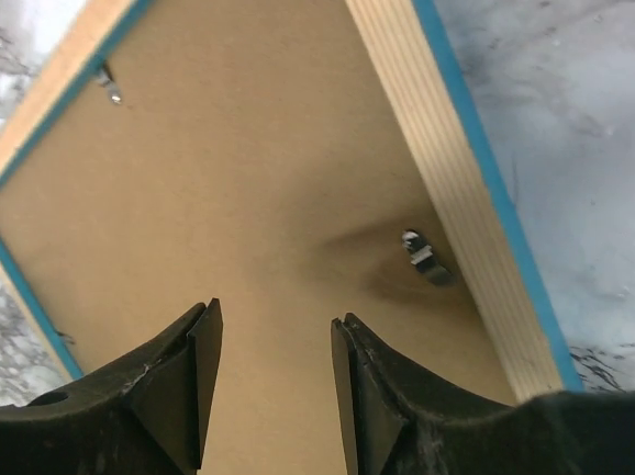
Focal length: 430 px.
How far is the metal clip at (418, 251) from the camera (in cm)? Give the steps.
Actual size ≈ 2.3 cm
Endpoints: (404, 232), (444, 285)
Size in pixels = √((444 - 404)² + (285 - 232)²) = 66 px
Depth = focal length × actual size / size in pixels = 430 × 2.3 / 66 = 15.0 cm
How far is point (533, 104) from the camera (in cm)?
11.7
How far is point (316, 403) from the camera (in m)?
0.202
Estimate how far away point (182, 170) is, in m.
0.184
